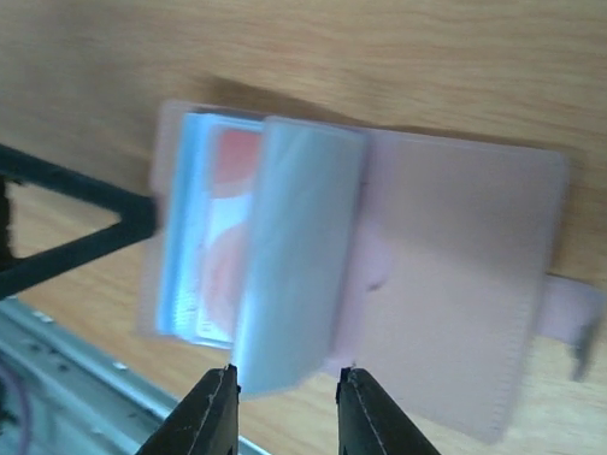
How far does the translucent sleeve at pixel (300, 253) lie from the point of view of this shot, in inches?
6.6 inches from the camera.
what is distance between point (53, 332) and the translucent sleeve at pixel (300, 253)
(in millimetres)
About 223 millimetres, straight-line.
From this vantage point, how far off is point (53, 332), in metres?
Around 0.305 metres.
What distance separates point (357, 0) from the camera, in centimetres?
About 18.9 centimetres.
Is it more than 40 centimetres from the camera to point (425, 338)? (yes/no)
no
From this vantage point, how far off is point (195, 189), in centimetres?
Roughly 18.9 centimetres.
